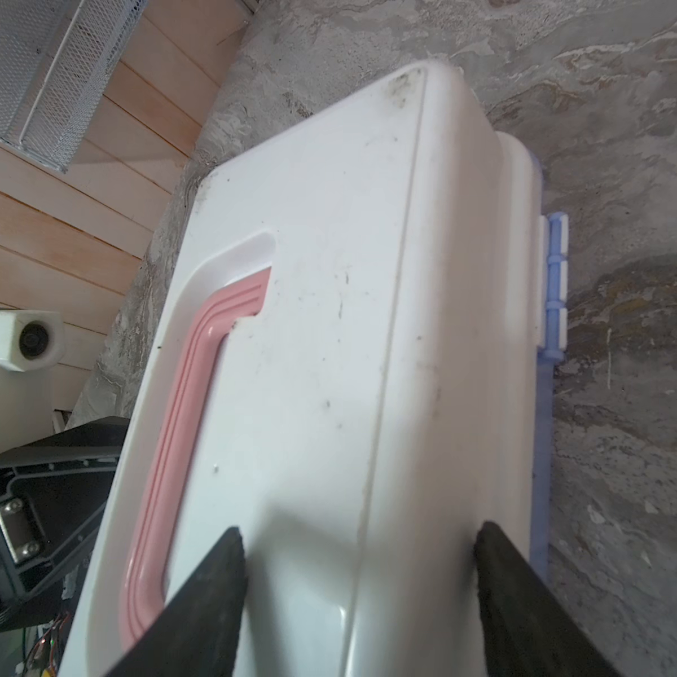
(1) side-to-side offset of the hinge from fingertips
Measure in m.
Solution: right 0.072 meters
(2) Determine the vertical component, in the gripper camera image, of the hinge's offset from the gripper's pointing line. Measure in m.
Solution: up 0.043 meters
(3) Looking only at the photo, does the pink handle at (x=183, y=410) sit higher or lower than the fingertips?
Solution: higher
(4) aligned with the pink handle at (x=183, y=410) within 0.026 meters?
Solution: no
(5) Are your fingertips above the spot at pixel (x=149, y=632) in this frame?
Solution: yes
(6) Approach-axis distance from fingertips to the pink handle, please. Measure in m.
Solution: 0.055 meters
